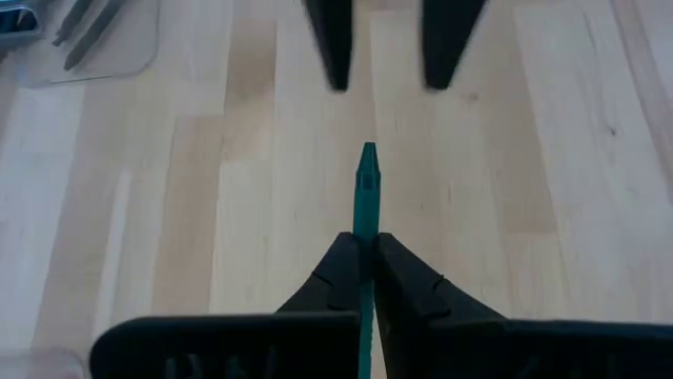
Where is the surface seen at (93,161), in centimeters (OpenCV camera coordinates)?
(-22.9, -2.9, 31.3)

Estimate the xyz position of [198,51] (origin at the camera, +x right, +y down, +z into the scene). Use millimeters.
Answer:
(-143, -143, 342)

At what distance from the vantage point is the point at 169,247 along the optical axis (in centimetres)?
28.6

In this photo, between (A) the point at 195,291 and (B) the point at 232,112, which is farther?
(B) the point at 232,112

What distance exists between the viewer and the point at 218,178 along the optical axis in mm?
302

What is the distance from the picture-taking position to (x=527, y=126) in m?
0.300

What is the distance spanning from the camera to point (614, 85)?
307 millimetres

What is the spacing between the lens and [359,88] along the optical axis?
320 millimetres

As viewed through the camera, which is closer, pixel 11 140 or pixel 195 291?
pixel 195 291

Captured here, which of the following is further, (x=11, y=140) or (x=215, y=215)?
(x=11, y=140)

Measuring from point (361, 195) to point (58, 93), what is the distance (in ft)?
1.251

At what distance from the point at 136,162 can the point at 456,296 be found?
0.327 meters

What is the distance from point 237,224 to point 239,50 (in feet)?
0.585

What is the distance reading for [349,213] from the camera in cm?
28.7

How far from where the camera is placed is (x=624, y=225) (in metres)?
0.272

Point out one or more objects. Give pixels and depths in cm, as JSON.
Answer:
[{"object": "teal-green crayon", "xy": [366, 184], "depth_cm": 10.9}]

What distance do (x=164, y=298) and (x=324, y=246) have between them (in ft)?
0.447

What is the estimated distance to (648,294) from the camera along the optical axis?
0.842 feet
